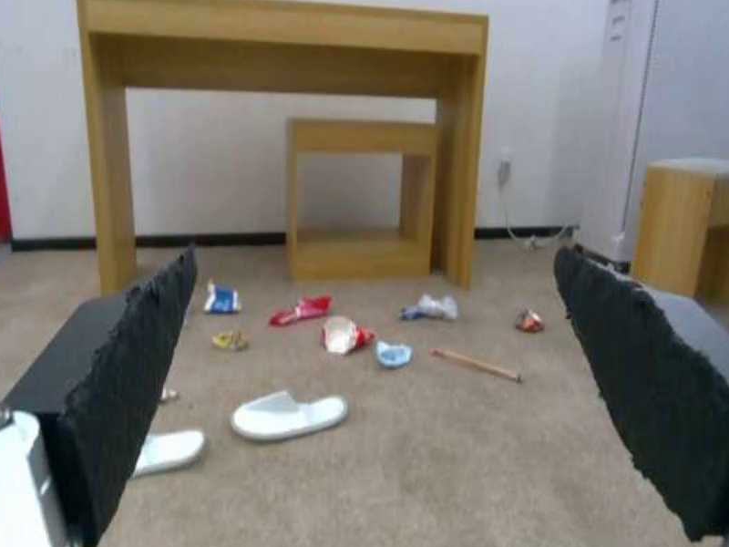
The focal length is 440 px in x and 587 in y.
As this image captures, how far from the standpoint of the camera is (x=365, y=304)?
62.62 inches

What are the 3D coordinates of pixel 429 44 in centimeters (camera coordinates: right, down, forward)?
(23.0, -61.6, 156.6)

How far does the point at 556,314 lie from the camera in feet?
5.247

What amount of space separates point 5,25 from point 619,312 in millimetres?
2399

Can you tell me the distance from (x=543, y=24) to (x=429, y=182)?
1077 millimetres

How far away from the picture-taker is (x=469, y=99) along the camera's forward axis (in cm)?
165.4

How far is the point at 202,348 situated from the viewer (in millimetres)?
1251

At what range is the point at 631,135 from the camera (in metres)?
1.904

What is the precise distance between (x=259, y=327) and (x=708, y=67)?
6.611 feet

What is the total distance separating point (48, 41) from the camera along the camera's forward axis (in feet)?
5.836

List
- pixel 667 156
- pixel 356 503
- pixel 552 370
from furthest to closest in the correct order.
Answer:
1. pixel 667 156
2. pixel 552 370
3. pixel 356 503

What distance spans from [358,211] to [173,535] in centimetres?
165.8

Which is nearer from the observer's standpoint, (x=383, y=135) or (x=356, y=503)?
(x=356, y=503)

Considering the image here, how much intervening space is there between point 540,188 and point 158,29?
6.580ft

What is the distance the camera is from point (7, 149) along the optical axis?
1.814 metres

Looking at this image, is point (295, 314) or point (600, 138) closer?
point (295, 314)

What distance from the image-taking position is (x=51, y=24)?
1771 mm

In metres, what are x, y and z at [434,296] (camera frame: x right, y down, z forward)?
(0.263, 0.066, 1.688)

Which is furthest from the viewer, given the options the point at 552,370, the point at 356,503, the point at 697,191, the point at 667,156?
the point at 667,156

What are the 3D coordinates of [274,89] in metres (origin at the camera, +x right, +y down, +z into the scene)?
(-0.380, -0.578, 1.803)

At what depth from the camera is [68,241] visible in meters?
1.935

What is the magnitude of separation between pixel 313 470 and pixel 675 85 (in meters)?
1.943

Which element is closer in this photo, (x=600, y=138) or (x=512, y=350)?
(x=512, y=350)
